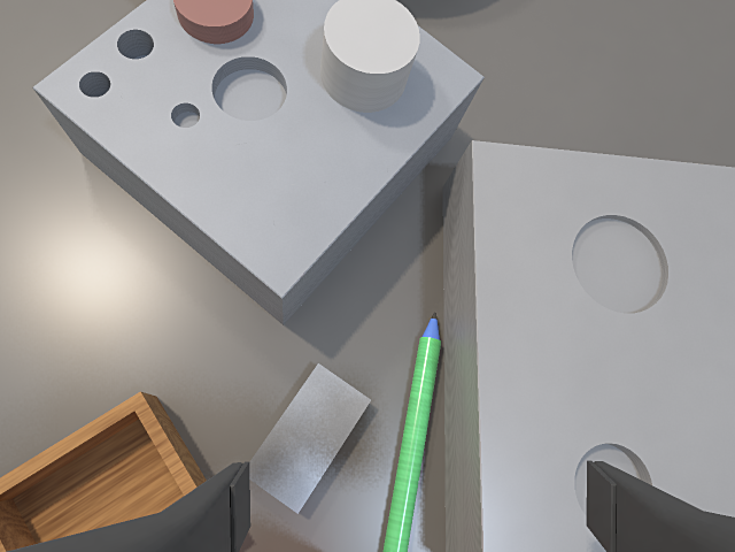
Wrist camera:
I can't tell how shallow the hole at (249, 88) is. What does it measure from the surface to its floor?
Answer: 0.9 cm
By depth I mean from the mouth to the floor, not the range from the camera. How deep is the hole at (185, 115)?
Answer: 0.7 cm
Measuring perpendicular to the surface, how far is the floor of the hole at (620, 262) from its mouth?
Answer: 0.5 cm
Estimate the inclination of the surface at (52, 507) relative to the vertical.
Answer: 90 deg
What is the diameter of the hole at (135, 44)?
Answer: 1.6 cm
